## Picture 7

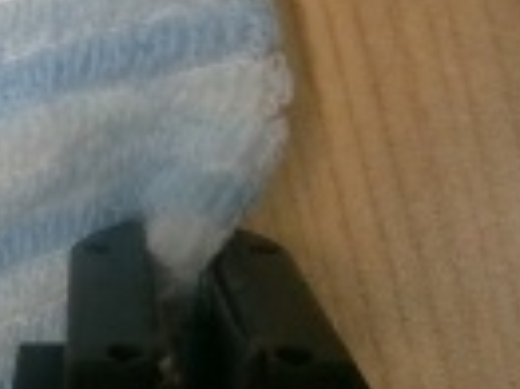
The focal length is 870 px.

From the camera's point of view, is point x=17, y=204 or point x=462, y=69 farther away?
Point x=462, y=69
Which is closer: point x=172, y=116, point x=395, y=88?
Point x=172, y=116
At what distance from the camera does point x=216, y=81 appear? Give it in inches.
3.5 in
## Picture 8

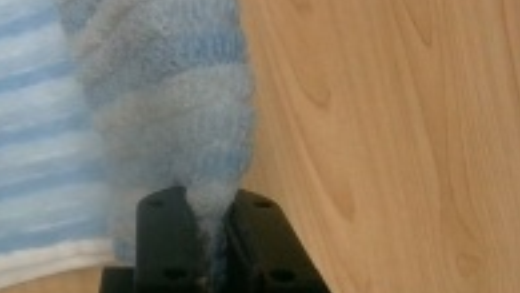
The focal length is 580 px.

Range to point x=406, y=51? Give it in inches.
11.4 in
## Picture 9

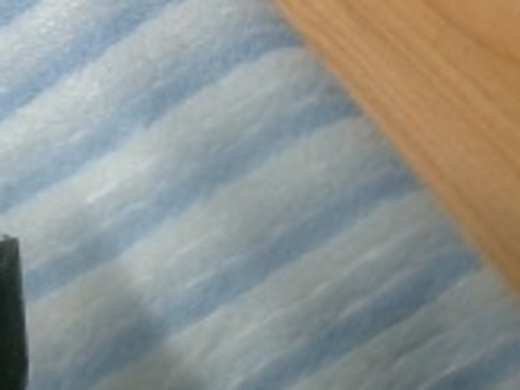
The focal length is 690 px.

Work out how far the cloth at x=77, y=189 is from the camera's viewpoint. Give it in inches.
5.5 in
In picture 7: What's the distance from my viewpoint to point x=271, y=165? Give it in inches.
3.9 in
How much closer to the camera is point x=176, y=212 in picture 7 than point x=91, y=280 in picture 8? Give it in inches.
4.6 in
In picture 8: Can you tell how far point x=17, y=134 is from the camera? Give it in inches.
7.9 in
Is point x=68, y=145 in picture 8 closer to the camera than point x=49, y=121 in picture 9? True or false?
False
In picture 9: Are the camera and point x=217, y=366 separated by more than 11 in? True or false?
False
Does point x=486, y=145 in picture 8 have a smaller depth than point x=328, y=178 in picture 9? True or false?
False
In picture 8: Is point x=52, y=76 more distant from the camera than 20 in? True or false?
False
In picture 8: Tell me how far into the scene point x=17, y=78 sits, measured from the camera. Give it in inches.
8.0 in
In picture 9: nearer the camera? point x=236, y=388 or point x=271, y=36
Point x=236, y=388
